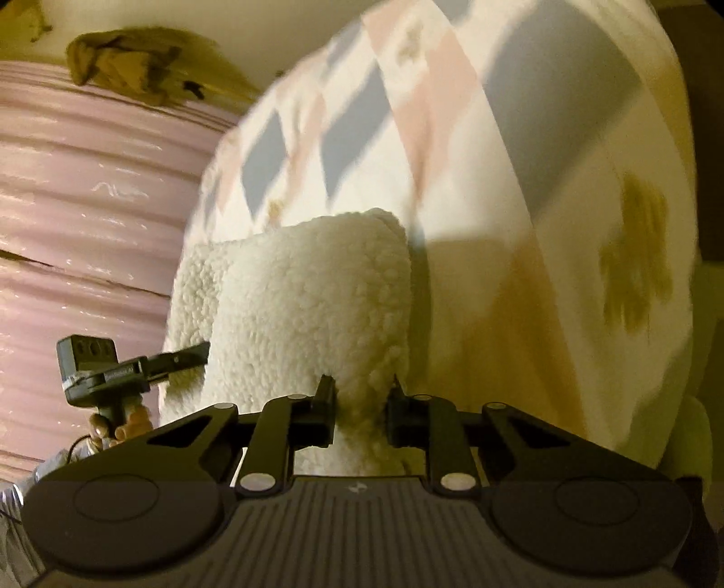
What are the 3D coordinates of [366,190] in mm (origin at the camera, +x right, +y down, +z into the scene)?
(10, -121, 342)

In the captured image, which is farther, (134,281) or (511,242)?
(134,281)

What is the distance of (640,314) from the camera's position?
0.125 meters

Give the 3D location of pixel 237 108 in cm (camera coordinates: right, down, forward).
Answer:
(-78.6, -129.0, 183.8)

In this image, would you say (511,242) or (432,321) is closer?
(511,242)

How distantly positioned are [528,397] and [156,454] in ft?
0.586

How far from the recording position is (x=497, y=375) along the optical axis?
185mm

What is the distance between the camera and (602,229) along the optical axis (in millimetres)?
144

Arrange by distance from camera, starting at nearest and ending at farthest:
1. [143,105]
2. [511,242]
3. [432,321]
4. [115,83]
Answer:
[511,242] < [432,321] < [115,83] < [143,105]

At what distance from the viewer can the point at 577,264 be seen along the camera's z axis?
0.154m

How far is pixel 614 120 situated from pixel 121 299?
84.08 inches

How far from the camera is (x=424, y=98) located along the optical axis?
0.943 ft

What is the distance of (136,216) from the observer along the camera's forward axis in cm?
158.1

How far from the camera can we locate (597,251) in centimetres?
14.6

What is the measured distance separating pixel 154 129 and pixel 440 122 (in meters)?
2.016

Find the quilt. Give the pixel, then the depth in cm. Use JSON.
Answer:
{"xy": [520, 158], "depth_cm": 18.2}

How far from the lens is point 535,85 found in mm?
172

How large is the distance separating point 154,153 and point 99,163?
358 millimetres
